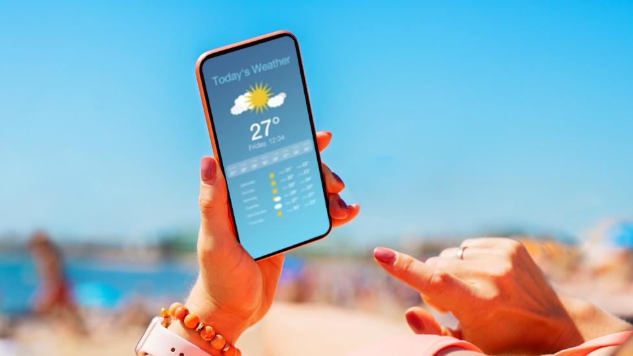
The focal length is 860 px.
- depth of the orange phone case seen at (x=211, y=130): 0.576 metres
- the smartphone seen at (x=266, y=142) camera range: 0.591 metres
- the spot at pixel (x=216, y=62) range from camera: 0.573 metres
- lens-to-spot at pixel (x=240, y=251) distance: 0.581 metres
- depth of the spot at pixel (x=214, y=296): 0.573 metres
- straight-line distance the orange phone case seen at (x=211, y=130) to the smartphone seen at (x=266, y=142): 0.039 metres
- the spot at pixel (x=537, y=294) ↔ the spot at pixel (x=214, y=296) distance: 0.228 metres
